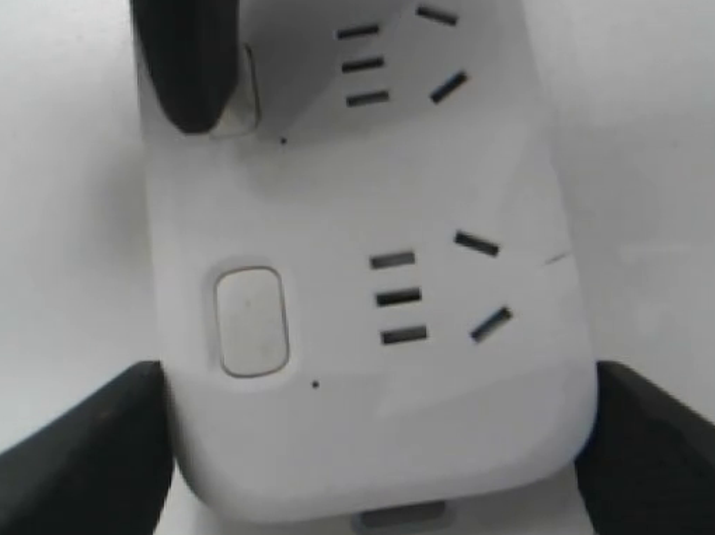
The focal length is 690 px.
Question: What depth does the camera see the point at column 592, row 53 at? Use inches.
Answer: Around 6.0 in.

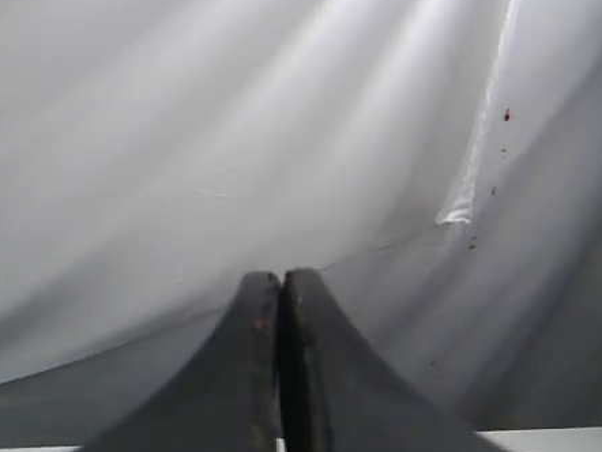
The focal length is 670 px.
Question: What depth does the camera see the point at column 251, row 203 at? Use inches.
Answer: Around 40.9 in.

